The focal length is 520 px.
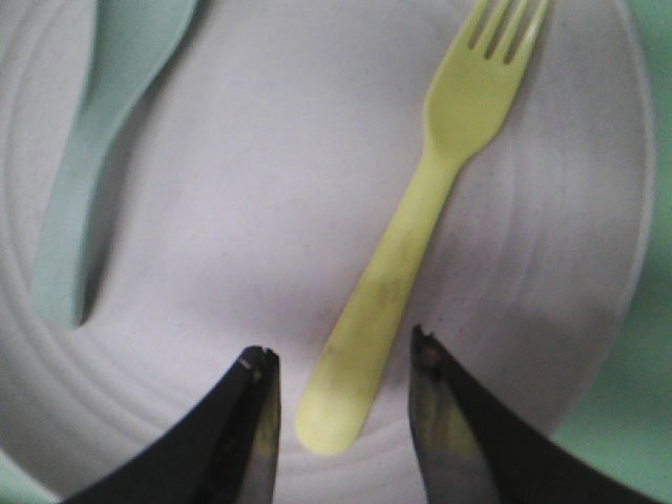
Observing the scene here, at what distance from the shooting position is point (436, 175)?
6.44 inches

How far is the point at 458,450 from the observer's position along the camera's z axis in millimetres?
79

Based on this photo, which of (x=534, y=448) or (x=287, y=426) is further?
(x=287, y=426)

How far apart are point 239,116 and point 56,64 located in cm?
6.6

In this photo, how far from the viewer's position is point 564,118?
161mm

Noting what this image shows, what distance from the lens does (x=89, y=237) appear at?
0.599 ft

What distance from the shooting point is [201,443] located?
0.075 meters

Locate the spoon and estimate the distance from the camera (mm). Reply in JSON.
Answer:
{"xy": [105, 126], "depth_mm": 166}

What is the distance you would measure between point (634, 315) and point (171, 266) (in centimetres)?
15.9

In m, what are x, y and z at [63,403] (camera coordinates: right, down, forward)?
(-0.090, 0.055, 0.174)

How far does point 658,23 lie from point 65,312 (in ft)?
0.706

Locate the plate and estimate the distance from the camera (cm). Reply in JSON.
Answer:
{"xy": [242, 210], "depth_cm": 17.9}

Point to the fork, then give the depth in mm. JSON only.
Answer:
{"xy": [420, 226], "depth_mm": 164}

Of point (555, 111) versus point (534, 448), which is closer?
point (534, 448)

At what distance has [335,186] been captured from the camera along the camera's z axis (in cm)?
17.7

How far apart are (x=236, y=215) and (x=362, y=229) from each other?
0.044 m

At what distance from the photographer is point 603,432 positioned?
0.179 m

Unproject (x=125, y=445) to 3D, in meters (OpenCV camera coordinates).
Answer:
(-0.069, 0.069, 0.174)

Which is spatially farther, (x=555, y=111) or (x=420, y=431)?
(x=555, y=111)

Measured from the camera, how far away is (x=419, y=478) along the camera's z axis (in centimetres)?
16.3
